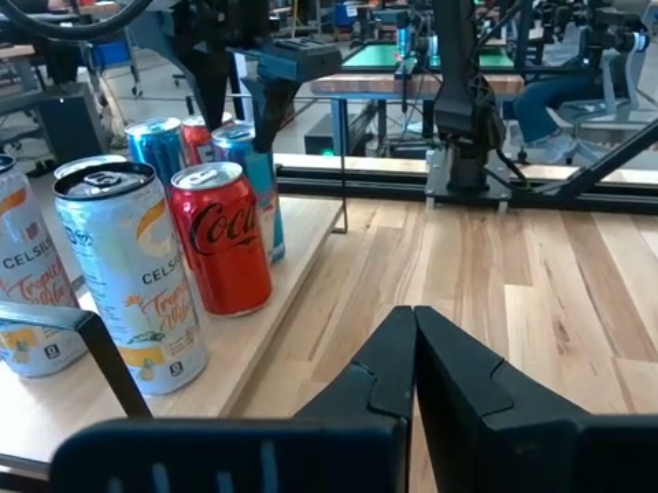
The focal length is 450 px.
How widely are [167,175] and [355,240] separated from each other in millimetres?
245

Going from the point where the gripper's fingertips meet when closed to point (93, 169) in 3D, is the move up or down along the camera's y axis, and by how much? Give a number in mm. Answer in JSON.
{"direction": "up", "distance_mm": 67}

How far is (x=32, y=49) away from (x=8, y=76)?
359 mm

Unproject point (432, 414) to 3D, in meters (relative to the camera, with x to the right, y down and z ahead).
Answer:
(0.020, 0.032, 0.083)

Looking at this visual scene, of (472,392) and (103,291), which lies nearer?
(472,392)

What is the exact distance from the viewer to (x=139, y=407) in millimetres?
227

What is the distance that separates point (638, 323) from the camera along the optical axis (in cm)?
40.4

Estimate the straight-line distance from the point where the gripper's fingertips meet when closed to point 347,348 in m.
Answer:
0.317

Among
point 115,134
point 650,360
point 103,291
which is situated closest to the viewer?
point 103,291

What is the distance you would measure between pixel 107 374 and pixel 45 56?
4.523 m

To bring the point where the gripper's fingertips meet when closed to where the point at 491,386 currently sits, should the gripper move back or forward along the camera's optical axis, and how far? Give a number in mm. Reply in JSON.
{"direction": "back", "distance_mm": 44}

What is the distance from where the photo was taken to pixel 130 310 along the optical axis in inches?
11.22

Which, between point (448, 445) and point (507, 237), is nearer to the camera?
point (448, 445)

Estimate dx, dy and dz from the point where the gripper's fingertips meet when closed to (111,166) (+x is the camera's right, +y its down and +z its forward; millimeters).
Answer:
(-154, -69, 180)

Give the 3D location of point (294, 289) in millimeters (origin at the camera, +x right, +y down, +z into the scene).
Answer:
(-32, 42, 436)

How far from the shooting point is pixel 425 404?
87mm

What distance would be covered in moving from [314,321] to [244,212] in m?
0.151

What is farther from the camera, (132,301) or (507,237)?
(507,237)

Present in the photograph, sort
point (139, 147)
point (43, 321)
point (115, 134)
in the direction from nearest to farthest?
point (43, 321) → point (139, 147) → point (115, 134)

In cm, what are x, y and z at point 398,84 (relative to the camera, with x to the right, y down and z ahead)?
(25.5, -59.0, 159.8)

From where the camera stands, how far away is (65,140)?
136.60 inches

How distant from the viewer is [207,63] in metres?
0.378

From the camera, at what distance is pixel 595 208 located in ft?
1.993

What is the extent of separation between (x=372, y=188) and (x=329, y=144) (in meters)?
1.518

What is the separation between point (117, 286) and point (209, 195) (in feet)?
0.316

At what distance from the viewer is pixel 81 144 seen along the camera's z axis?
348.9 centimetres

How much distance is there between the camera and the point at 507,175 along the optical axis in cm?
67.2
